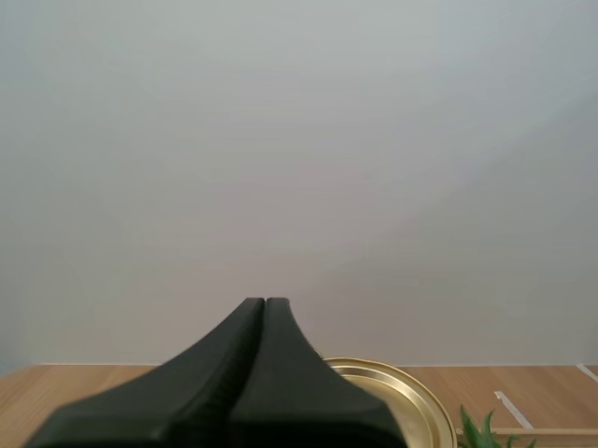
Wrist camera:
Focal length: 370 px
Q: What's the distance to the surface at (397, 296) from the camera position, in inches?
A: 20.2 in.
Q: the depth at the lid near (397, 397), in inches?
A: 14.2 in.
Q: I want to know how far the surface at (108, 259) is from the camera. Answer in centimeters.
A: 47.8 cm.
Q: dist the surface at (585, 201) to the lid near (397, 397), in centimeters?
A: 38.2 cm.
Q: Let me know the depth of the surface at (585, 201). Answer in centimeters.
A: 49.5 cm.
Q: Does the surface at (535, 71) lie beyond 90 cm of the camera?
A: No.
